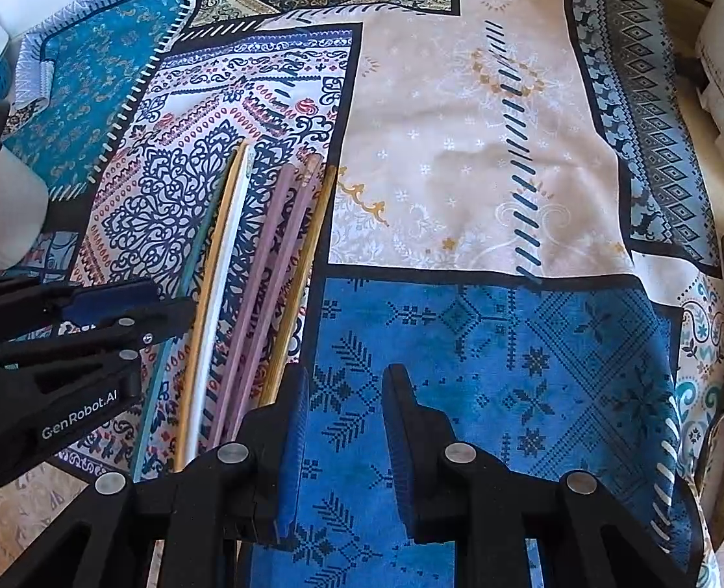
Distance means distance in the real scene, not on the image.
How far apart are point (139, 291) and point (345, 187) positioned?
120 millimetres

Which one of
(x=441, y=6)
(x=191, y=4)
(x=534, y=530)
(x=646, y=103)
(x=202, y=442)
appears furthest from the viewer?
(x=191, y=4)

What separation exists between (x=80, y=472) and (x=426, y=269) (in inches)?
8.98

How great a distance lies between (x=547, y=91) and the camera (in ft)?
0.72

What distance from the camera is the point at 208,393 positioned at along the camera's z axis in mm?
185

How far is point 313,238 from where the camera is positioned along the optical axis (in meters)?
0.20

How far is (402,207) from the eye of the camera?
20.3 cm

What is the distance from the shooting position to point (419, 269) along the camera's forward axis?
19.4cm

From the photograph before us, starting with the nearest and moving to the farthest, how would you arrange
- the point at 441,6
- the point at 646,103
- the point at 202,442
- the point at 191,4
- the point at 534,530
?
the point at 534,530
the point at 202,442
the point at 646,103
the point at 441,6
the point at 191,4

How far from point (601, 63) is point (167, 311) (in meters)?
0.34

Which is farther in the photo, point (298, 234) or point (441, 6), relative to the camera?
point (441, 6)

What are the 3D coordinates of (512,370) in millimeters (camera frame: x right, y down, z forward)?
(70, 36, 174)

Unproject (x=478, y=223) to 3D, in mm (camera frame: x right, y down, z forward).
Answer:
(60, -36, 197)

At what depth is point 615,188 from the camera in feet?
0.62

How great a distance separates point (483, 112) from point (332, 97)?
95 millimetres

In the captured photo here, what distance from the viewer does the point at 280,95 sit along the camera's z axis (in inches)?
9.42

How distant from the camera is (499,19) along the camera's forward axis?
0.810 ft

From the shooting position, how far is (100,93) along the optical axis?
0.891 ft

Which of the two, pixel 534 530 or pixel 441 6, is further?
pixel 441 6

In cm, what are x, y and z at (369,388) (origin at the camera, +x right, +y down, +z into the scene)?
(0.4, 4.3, 17.9)

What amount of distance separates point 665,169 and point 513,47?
0.451 feet

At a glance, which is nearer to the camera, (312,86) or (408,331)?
(408,331)

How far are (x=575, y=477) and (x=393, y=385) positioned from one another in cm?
5.5
